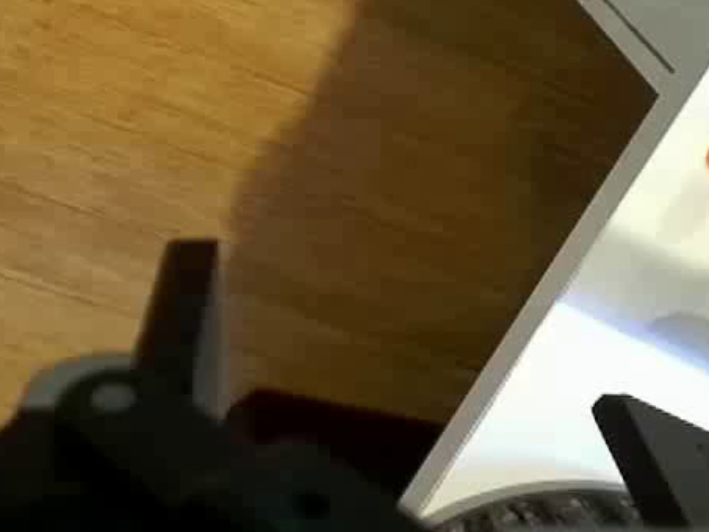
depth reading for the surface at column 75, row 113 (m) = 1.47
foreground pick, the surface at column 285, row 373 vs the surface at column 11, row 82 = surface at column 11, row 82
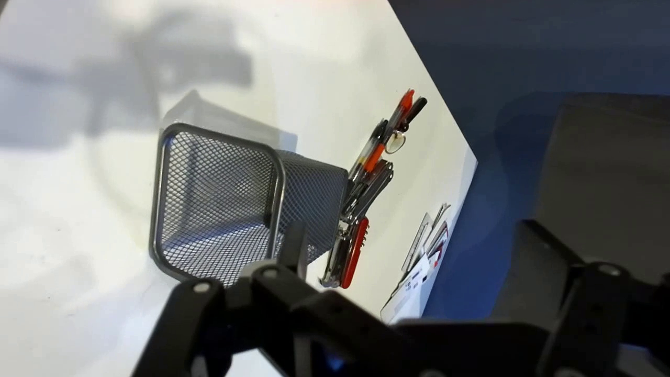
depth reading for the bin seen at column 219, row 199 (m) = 0.29
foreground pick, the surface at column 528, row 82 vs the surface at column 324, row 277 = surface at column 324, row 277
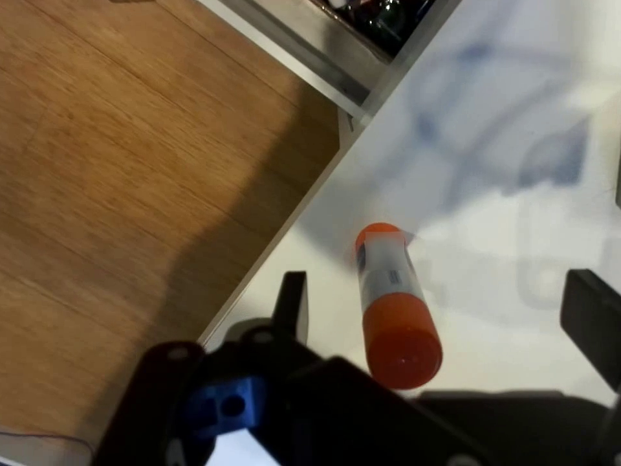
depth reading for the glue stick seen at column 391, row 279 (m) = 0.19
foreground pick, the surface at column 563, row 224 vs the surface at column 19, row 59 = surface at column 563, row 224
